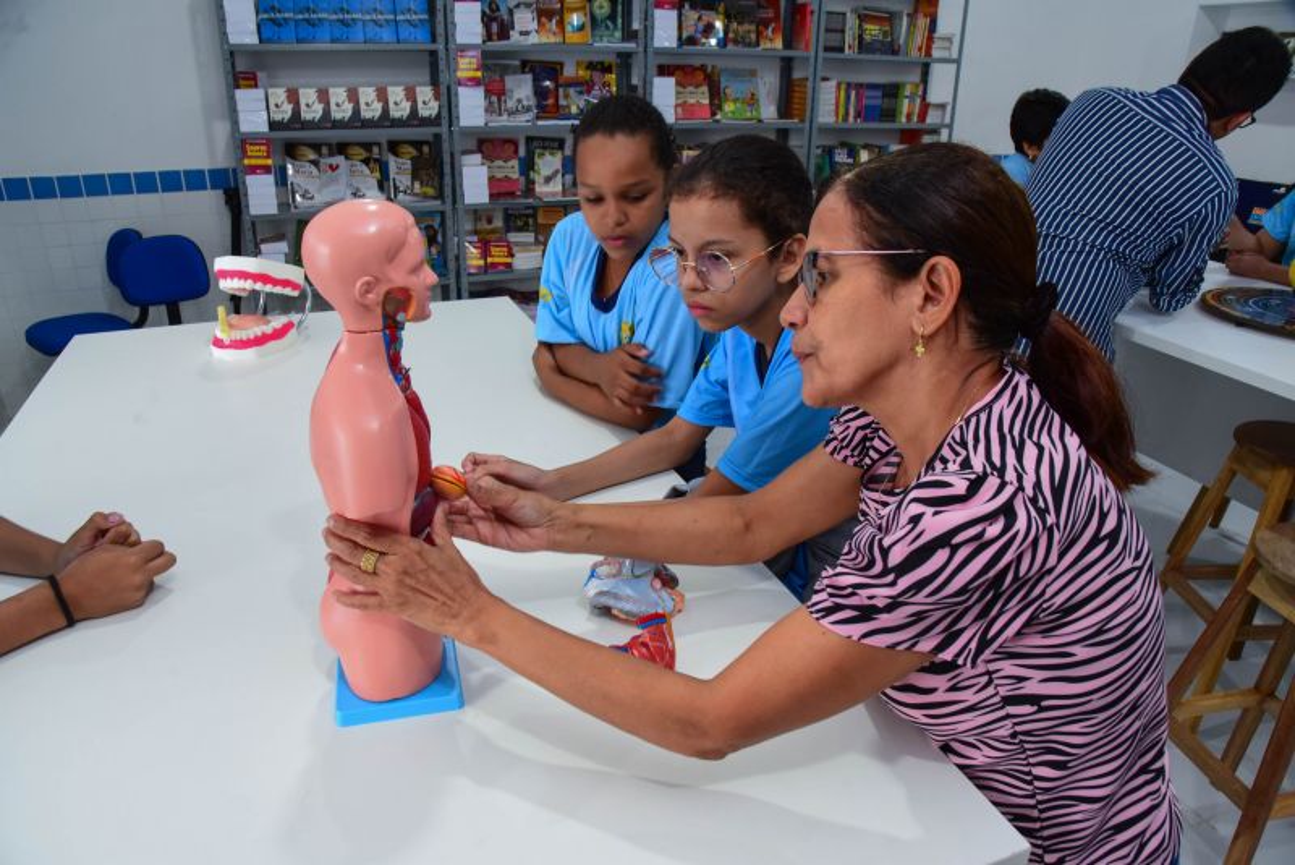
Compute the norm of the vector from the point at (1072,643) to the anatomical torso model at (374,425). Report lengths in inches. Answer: 23.2 inches
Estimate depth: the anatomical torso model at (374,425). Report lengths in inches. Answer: 36.0 inches
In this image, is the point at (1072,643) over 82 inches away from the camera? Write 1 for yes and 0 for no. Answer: 0
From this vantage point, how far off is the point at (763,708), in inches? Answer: 34.1 inches
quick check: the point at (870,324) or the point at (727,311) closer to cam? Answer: the point at (870,324)
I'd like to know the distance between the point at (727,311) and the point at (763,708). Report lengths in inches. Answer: 19.9 inches
